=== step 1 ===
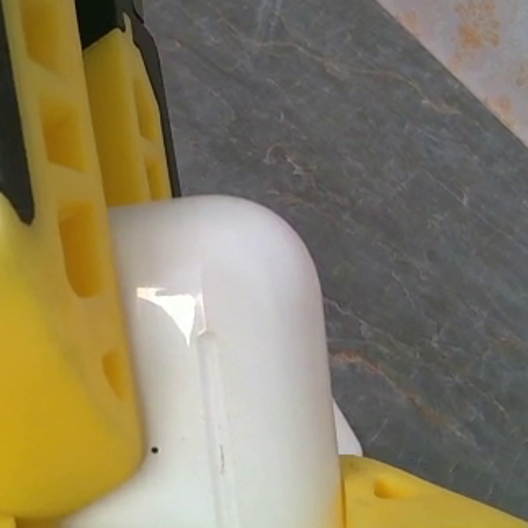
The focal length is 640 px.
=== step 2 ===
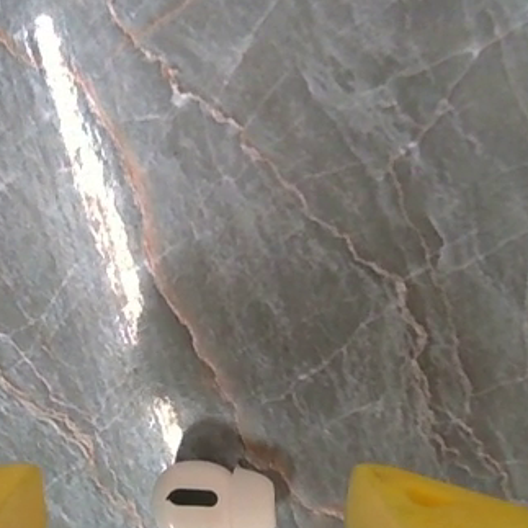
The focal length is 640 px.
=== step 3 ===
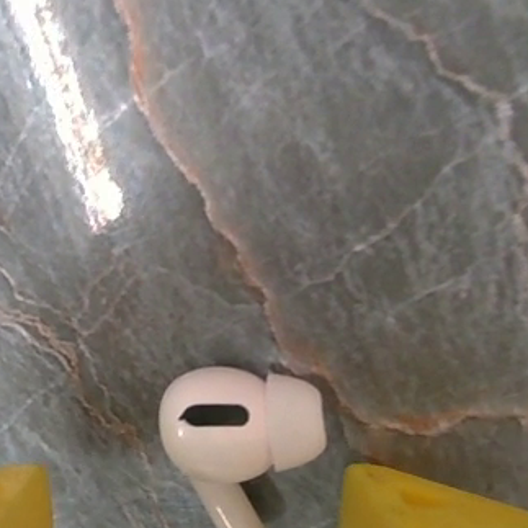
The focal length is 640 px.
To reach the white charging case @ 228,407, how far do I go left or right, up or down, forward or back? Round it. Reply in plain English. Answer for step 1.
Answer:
It needs 0 inches right, 1 inch up and 0 inches back.
